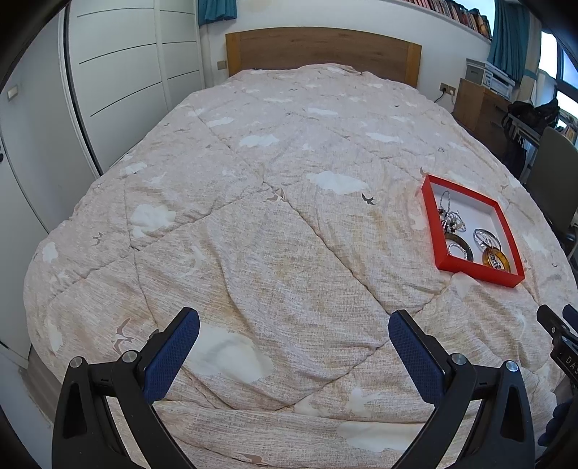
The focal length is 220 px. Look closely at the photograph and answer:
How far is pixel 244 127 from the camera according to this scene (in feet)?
1.957

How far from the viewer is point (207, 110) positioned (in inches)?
29.94

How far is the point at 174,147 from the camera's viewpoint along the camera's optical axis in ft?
1.747

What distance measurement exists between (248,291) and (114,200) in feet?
1.328

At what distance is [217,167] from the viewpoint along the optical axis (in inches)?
17.16

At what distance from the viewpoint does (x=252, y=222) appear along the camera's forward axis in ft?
1.101

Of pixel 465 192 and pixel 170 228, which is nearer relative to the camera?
pixel 170 228

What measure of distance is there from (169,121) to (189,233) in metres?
0.769

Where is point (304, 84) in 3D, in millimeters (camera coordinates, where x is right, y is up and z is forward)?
(57, 907, 1006)

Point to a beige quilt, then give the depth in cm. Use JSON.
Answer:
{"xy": [253, 224], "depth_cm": 33.4}

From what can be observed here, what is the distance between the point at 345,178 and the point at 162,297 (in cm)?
37.3

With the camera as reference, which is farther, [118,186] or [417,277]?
[118,186]

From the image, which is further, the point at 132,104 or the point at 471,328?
the point at 132,104

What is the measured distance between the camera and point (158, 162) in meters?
0.478

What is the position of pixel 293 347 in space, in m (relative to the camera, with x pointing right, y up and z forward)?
(0.000, -0.111, 0.227)

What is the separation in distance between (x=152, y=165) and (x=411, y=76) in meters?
1.913

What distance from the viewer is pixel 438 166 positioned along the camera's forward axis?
1.587 feet

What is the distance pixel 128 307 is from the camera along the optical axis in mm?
239
